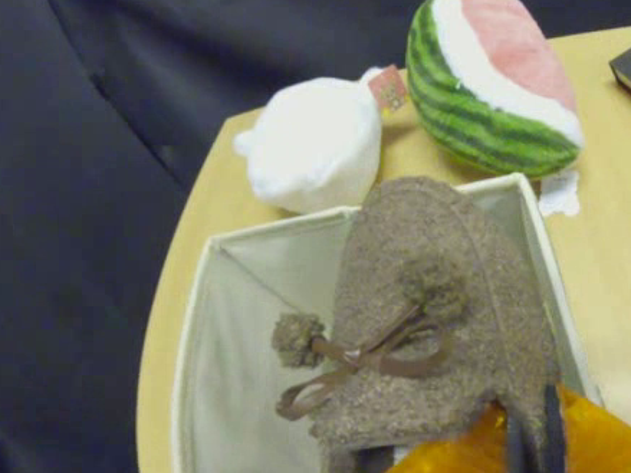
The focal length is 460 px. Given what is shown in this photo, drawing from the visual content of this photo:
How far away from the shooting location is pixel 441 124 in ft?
1.201

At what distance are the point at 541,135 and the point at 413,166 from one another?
0.172m

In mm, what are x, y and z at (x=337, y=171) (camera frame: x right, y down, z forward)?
(19, -65, 415)

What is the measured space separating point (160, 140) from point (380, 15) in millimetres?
550

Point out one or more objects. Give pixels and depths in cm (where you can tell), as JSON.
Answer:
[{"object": "storage box", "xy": [233, 381], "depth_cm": 27.6}, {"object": "shoe", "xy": [434, 317]}, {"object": "plush watermelon slice", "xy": [492, 82], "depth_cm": 32.5}, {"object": "white plush", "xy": [316, 144], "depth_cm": 40.6}]

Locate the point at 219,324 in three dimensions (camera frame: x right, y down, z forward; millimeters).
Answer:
(-66, 61, 284)

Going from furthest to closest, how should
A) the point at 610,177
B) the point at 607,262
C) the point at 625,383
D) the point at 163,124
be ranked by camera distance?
the point at 163,124, the point at 610,177, the point at 607,262, the point at 625,383

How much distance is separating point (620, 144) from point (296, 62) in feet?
1.800

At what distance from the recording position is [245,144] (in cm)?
48.8

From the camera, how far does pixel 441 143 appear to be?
0.383m

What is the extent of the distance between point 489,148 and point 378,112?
0.137m

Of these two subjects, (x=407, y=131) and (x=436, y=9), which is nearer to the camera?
(x=436, y=9)

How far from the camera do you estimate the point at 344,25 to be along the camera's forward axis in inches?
26.22

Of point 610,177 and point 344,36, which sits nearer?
point 610,177

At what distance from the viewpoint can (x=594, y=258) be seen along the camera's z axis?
0.313 m

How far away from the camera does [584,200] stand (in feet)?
1.157

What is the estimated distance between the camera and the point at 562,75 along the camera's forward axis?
341mm

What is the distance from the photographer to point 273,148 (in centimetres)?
42.9
